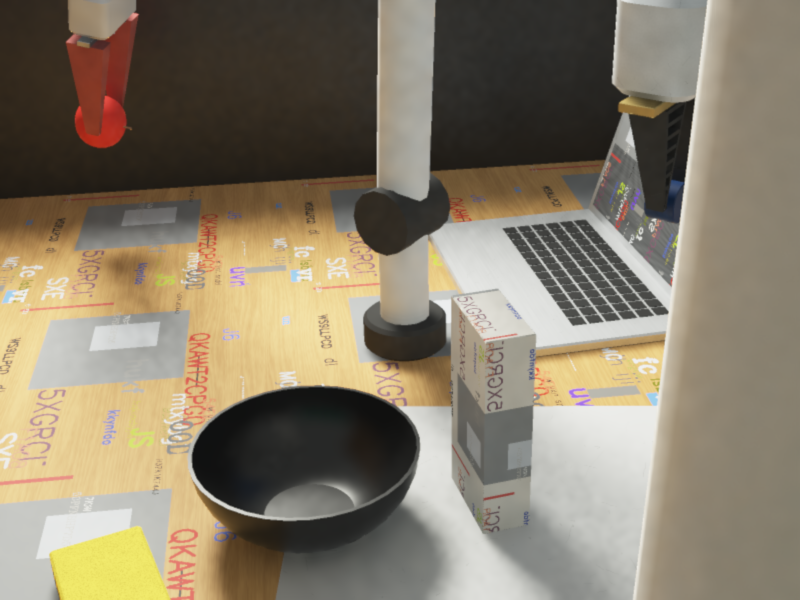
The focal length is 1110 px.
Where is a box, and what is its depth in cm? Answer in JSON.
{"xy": [492, 408], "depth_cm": 84.0}
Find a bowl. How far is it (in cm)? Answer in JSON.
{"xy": [305, 466], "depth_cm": 96.5}
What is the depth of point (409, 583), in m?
0.846
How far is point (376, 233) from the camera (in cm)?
109.0
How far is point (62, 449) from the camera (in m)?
1.015
